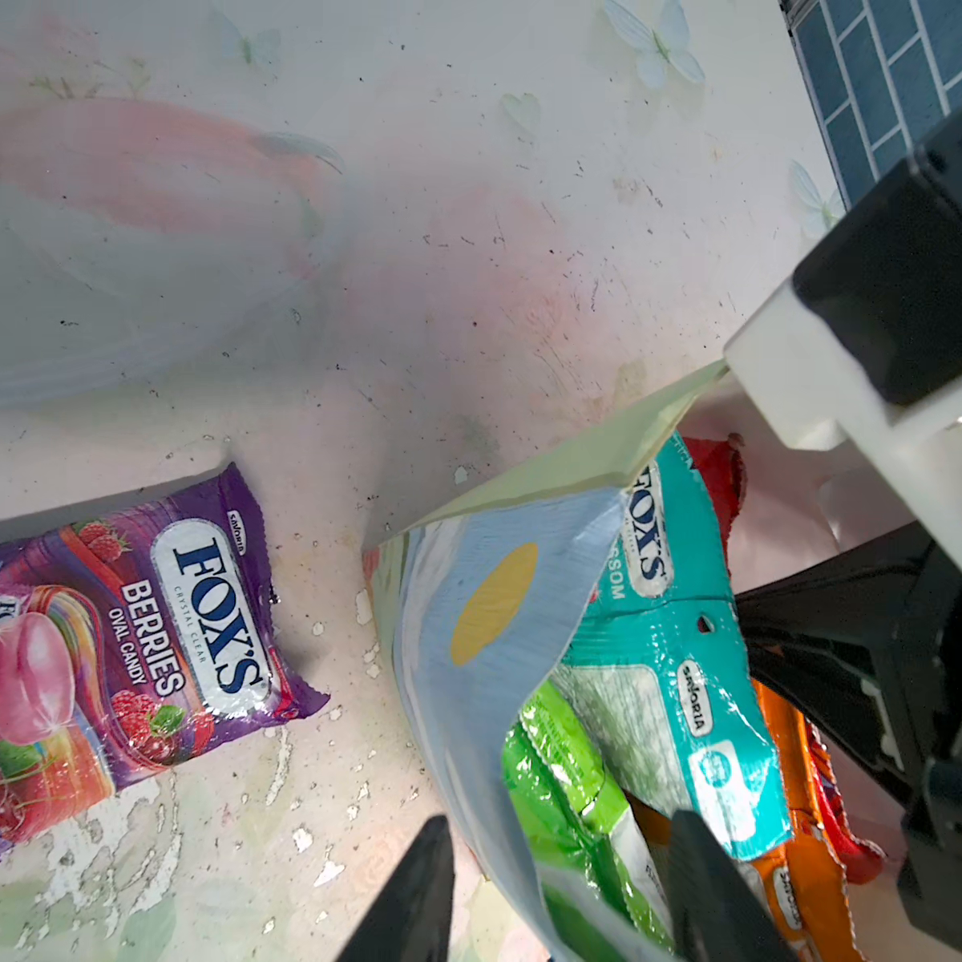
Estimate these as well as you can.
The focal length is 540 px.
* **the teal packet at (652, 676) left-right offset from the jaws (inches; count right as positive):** +1.0
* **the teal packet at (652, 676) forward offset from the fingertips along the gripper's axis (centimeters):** 5.6
